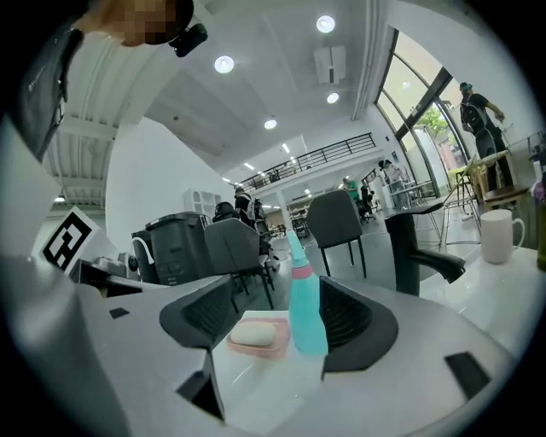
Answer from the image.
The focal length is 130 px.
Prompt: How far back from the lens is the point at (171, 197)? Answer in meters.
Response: 2.090 m.

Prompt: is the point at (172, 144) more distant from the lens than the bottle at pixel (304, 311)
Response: Yep.

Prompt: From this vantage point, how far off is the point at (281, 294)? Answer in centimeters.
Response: 114.6 cm.

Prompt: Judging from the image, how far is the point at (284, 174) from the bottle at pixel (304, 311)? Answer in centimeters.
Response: 680.7 cm.

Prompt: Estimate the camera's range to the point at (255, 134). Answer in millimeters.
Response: 6099 mm.

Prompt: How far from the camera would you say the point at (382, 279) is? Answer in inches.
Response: 31.6 in.

